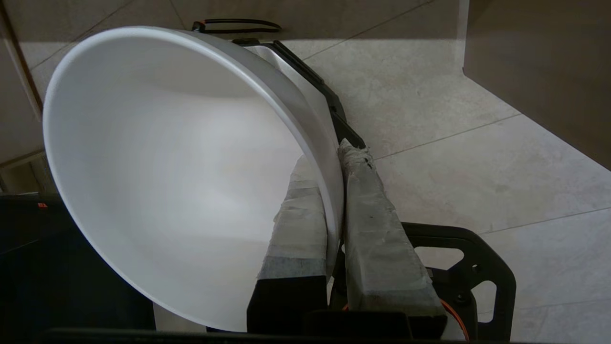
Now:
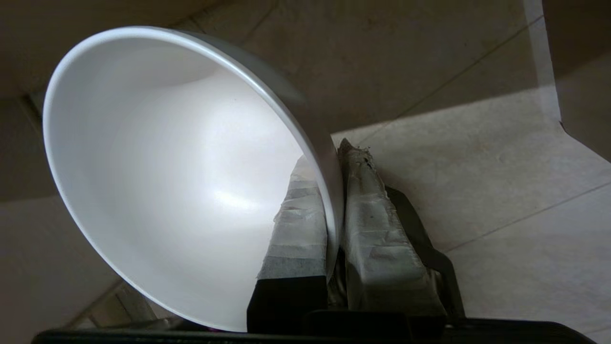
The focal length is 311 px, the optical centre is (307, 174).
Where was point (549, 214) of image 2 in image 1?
[439, 144]
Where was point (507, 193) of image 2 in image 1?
[416, 121]
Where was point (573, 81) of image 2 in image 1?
[475, 28]
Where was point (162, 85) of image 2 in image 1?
moved
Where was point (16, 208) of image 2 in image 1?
out of view
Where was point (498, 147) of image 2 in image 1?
[418, 81]
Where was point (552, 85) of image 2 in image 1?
[464, 40]
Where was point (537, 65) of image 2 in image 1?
[459, 20]
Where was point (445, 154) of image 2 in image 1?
[379, 78]
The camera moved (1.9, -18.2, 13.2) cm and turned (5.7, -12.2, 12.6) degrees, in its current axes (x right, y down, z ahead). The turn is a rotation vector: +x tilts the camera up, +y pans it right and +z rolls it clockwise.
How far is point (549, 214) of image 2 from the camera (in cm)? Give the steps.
Match in image 1: (439, 144)
Lens distortion: small
Corrected for the turn = (439, 144) rotated by (-5.7, 12.2, -12.6) degrees = (516, 134)
Shift in y = 134 − 214 = -80 px
Pixels from centre = 134 − 174 = -40 px
Depth = (focal length × move down − pixels from centre × move ahead) ÷ shift = (311 × (-18.2) − (-40) × 13.2) ÷ (-80) = (-5660.2 − (-528)) ÷ (-80) = -5132.2 ÷ (-80) = 64.2 cm
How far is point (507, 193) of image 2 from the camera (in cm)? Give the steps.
Match in image 1: (416, 121)
Lens distortion: small
Corrected for the turn = (416, 121) rotated by (-5.7, 12.2, -12.6) degrees = (482, 117)
Shift in y = 117 − 193 = -76 px
Pixels from centre = 117 − 174 = -57 px
Depth = (focal length × move down − pixels from centre × move ahead) ÷ shift = (311 × (-18.2) − (-57) × 13.2) ÷ (-76) = (-5660.2 − (-752.4)) ÷ (-76) = -4907.8 ÷ (-76) = 64.6 cm
